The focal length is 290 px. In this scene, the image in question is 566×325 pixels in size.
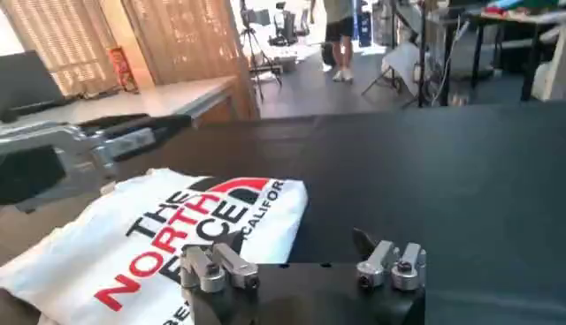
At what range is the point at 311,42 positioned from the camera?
6.49m

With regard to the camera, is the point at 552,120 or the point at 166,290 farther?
the point at 552,120

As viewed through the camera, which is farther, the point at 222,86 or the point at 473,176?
the point at 222,86

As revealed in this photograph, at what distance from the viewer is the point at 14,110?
4.663 ft

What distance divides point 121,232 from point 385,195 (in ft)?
1.04

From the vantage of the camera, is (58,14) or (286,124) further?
(58,14)

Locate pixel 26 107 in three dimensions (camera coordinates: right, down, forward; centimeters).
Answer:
(-128.8, -30.3, 143.9)

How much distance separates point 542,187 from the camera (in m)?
0.32

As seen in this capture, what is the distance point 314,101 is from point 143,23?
7.896 ft

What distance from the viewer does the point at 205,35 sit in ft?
4.67

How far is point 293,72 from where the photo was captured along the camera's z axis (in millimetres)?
5374

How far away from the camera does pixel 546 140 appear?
401 millimetres

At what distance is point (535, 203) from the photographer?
303mm

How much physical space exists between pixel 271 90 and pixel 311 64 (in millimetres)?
1804

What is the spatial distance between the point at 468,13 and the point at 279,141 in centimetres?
196.9

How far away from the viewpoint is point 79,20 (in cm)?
175.5

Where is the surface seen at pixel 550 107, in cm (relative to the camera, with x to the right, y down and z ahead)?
(44.5, -10.3, 48.7)

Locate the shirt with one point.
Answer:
(178,230)
